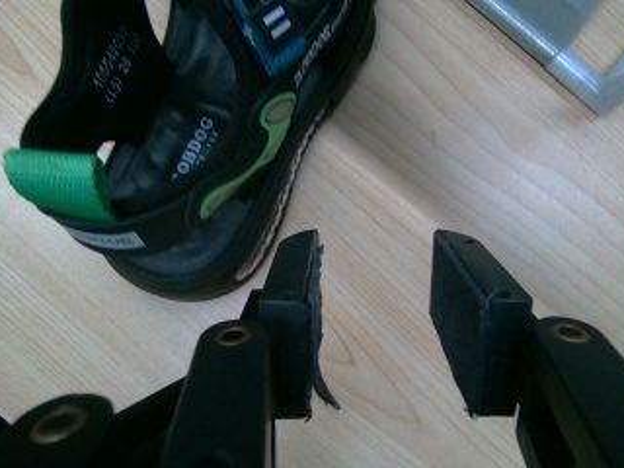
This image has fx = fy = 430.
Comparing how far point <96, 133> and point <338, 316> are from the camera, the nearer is point <96, 133>.
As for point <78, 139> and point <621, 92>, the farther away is point <621, 92>.
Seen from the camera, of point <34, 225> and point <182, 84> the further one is point <34, 225>.
